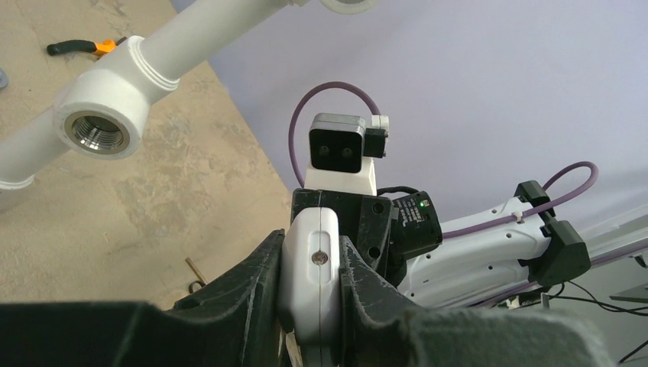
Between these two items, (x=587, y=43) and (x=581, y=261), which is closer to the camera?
(x=581, y=261)

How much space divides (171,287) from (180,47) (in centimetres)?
26.6

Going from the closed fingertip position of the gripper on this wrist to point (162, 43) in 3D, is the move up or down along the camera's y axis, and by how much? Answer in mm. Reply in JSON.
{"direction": "up", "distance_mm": 99}

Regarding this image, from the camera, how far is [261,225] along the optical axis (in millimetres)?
562

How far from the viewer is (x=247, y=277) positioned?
9.2cm

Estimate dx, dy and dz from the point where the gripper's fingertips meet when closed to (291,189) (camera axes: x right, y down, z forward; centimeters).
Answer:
(-8.1, -1.7, 62.9)

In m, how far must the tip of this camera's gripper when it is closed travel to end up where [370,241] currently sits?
0.086

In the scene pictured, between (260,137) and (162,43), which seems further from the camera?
(260,137)

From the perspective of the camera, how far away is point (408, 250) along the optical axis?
0.316 m

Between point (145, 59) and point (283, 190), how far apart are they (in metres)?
0.539

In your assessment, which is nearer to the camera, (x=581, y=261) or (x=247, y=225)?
(x=581, y=261)

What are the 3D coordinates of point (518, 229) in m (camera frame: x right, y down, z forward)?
(0.213, 0.049, 0.366)

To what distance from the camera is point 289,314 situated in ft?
0.279

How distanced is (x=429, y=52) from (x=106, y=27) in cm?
55.1

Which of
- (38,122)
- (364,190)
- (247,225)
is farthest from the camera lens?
(247,225)

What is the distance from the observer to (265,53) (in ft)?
2.311

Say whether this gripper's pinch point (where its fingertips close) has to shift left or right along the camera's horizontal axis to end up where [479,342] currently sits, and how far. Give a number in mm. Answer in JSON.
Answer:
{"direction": "right", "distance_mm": 22}

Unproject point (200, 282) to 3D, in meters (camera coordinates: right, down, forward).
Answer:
(-0.149, 0.111, 0.379)

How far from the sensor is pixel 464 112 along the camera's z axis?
67.9 centimetres

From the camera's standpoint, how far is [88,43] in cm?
38.5

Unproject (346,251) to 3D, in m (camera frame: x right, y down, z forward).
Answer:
(0.006, 0.023, 0.117)

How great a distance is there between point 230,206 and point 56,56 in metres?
0.272

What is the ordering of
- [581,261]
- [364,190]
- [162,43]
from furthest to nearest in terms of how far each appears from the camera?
[581,261], [364,190], [162,43]

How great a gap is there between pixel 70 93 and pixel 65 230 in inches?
7.01

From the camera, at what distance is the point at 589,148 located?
2.185 ft

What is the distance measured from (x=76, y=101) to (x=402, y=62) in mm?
618

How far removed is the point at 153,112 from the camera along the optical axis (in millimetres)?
452
